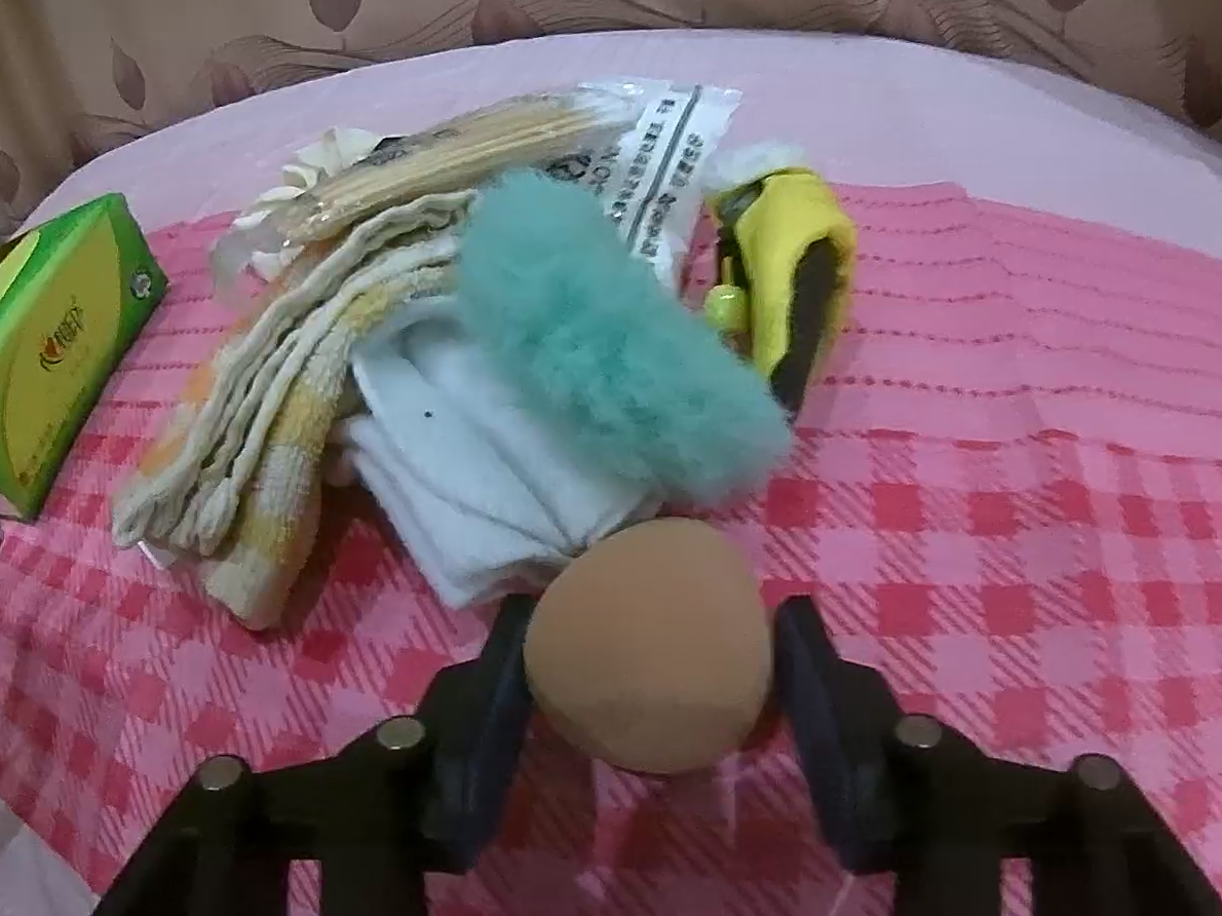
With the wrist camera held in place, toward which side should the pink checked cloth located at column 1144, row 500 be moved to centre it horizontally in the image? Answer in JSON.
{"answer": "left"}
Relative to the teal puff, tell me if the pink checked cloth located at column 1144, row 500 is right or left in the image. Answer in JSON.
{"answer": "right"}
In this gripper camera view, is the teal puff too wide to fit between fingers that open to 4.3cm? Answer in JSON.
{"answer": false}
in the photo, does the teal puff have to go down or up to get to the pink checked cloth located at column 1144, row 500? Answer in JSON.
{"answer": "down"}
